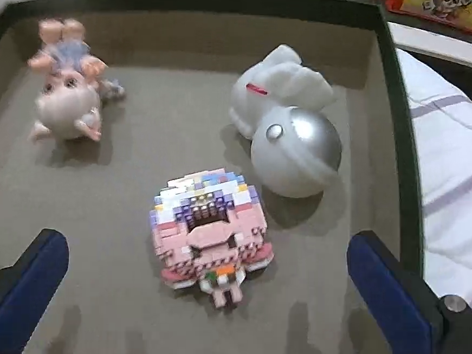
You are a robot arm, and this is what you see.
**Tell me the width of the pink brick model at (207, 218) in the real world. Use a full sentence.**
The true width of the pink brick model at (207, 218) is 5.2 cm.

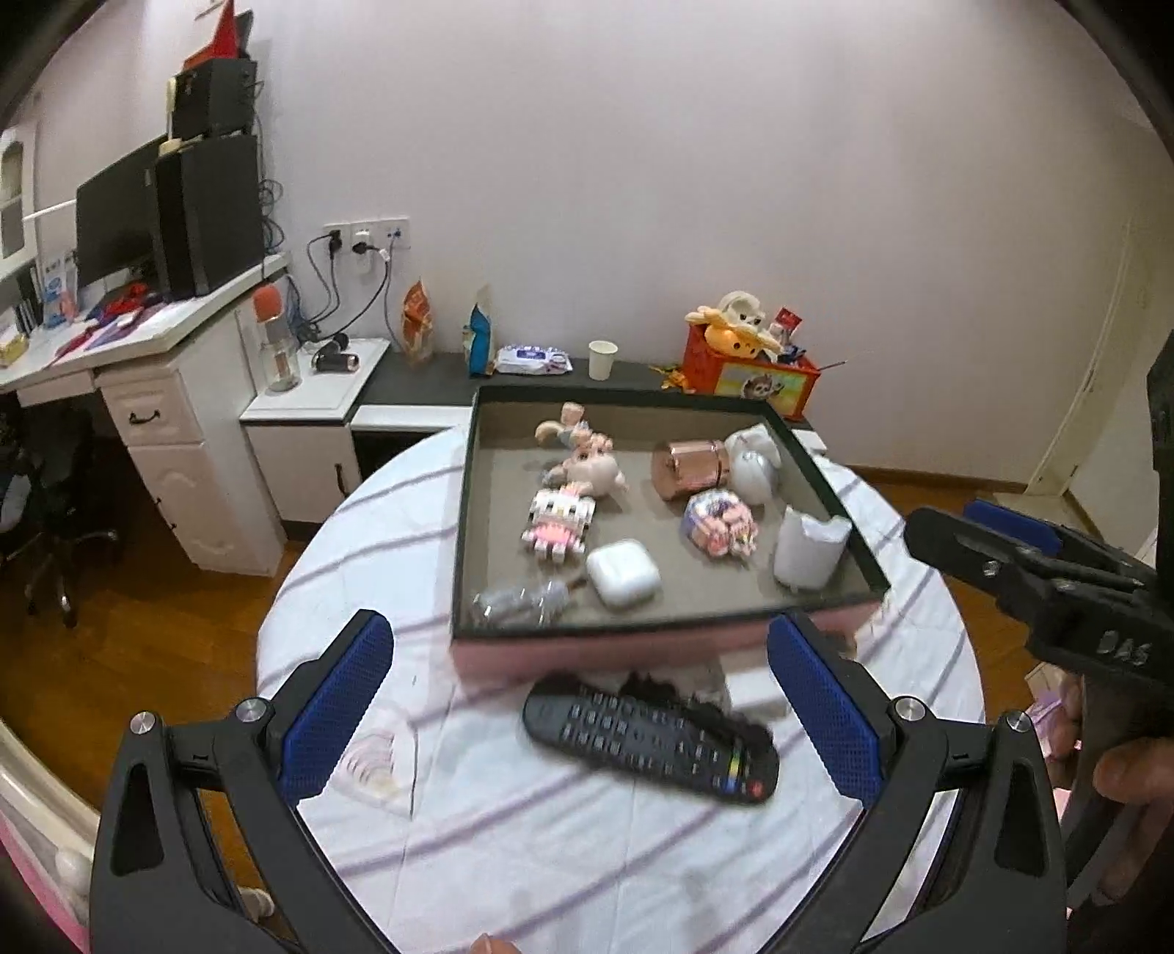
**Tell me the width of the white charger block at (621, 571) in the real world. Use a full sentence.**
The true width of the white charger block at (621, 571) is 4.2 cm.

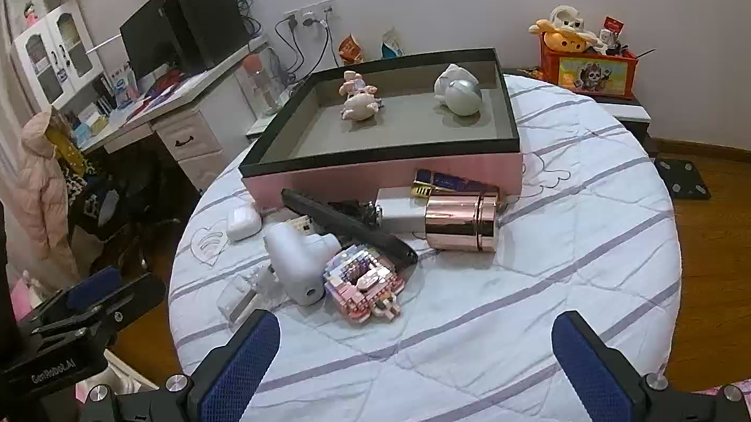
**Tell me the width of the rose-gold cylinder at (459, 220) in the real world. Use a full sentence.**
The true width of the rose-gold cylinder at (459, 220) is 5.2 cm.

